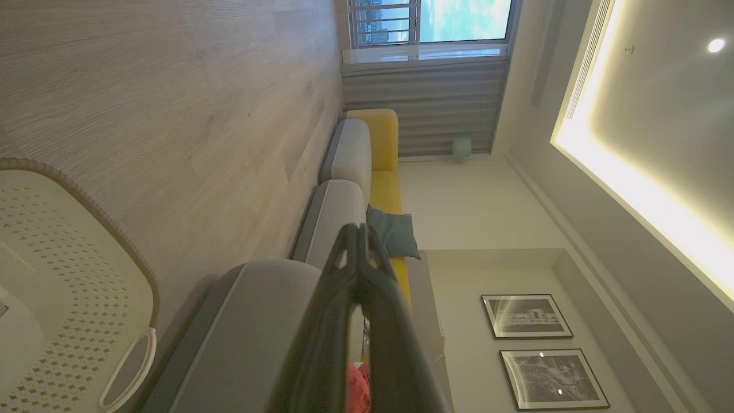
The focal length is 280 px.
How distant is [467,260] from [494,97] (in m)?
2.406

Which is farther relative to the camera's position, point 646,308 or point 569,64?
point 569,64

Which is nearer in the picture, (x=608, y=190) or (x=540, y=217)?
(x=608, y=190)

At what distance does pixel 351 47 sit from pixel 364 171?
2.207m

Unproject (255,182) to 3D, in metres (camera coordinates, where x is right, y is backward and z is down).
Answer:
(-0.412, -1.064, -0.055)

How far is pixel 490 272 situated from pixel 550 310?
0.609 m

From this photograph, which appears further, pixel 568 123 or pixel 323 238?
pixel 568 123

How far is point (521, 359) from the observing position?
215.9cm

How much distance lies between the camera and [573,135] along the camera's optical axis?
308.1 cm

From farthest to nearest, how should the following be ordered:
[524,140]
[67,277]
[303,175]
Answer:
[524,140]
[303,175]
[67,277]

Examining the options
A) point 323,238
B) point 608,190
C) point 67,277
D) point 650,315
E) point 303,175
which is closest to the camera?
point 67,277

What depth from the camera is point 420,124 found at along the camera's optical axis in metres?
3.986

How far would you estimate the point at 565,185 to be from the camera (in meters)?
3.084

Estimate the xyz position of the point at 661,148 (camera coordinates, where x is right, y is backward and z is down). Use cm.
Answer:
(241.5, -214.6, -39.6)

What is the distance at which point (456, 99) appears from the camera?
382.4 centimetres

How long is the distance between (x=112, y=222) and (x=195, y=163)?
1.400 ft

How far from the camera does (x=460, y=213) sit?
314.1cm

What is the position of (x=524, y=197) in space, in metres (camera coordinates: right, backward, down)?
(1.988, -3.429, -0.002)

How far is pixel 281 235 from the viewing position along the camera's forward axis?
4.327 ft

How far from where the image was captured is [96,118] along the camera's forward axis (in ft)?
1.531

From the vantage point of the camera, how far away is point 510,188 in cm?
358.1

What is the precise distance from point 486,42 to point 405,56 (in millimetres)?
1173

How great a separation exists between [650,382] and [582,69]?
2770 millimetres
